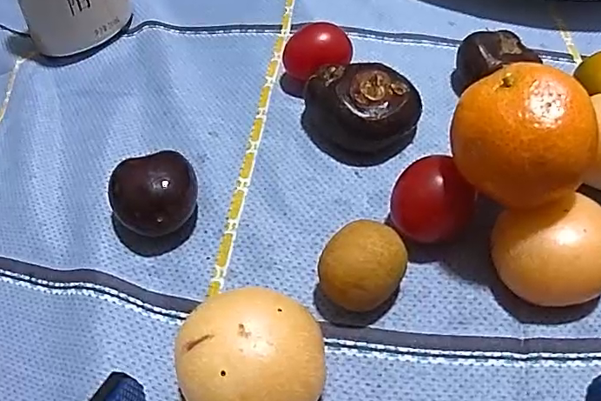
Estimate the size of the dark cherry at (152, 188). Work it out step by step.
Actual span ≈ 3.2 cm
Edge pixels: (152, 153), (152, 243)
Apparent span = 243 - 153 = 90 px
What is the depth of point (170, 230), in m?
0.182
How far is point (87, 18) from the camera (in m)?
0.249
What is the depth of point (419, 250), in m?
0.190
